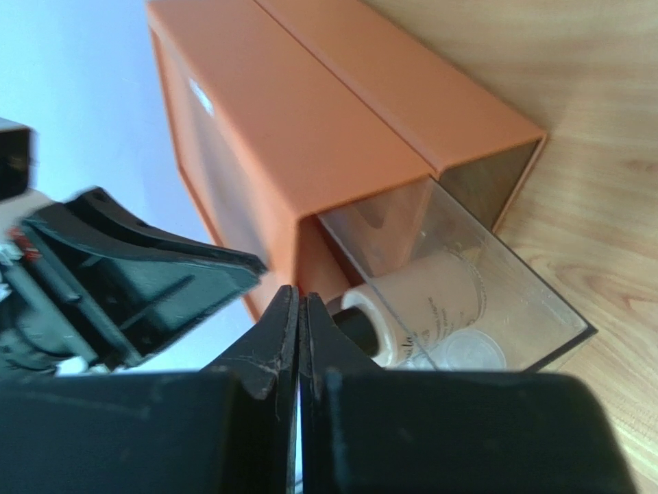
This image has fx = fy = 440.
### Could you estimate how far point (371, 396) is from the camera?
33 millimetres

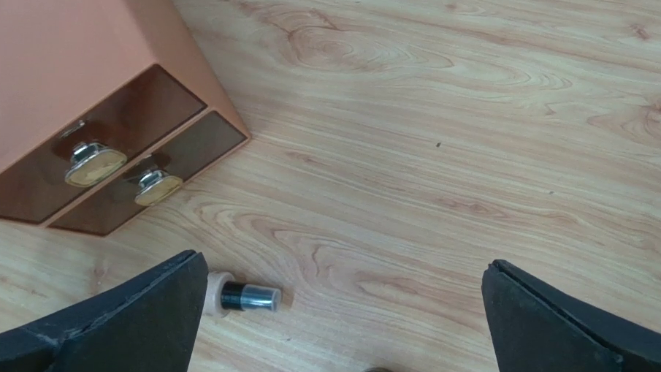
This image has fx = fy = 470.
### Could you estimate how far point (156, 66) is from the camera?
288 millimetres

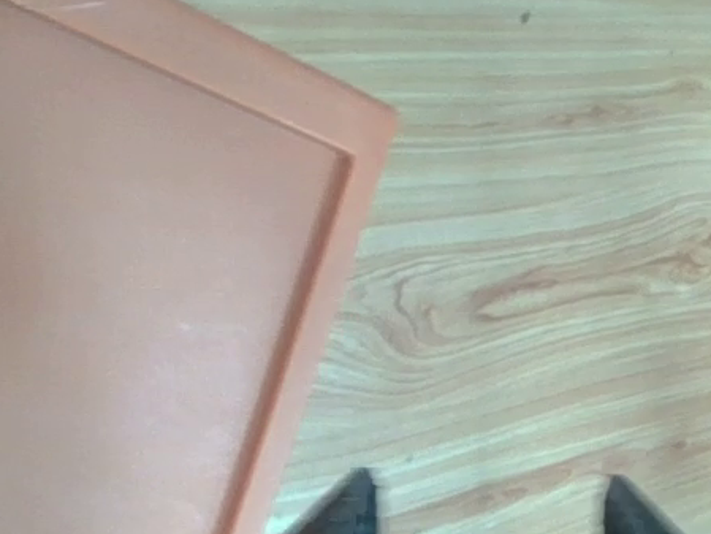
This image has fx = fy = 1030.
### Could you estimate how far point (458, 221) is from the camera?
448 millimetres

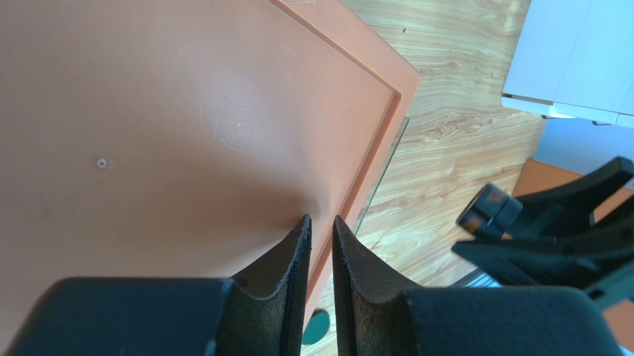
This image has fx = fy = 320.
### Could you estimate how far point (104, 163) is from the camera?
89 millimetres

